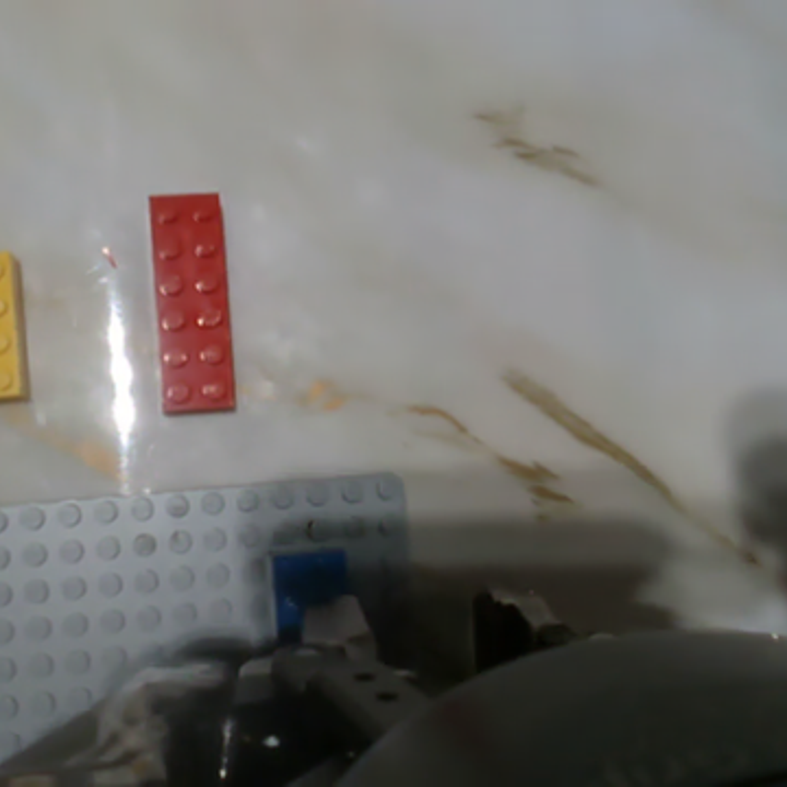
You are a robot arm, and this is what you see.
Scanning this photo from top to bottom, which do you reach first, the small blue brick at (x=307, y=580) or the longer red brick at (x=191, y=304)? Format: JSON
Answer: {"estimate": "the longer red brick"}
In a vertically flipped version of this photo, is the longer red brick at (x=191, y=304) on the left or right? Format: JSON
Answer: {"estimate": "left"}
